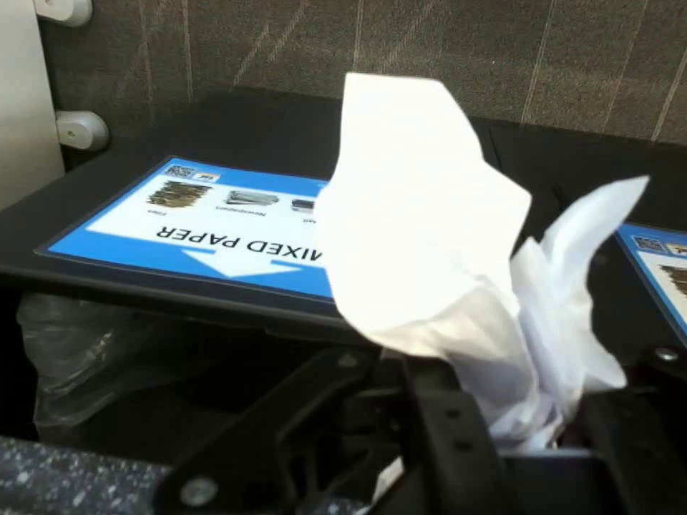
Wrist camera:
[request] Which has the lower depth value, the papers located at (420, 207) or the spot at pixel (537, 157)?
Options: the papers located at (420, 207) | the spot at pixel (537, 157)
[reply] the papers located at (420, 207)
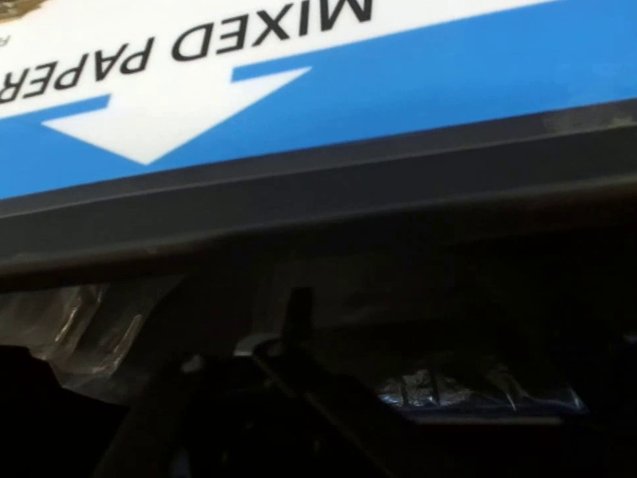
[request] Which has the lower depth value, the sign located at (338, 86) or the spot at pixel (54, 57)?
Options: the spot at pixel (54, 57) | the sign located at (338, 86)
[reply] the sign located at (338, 86)
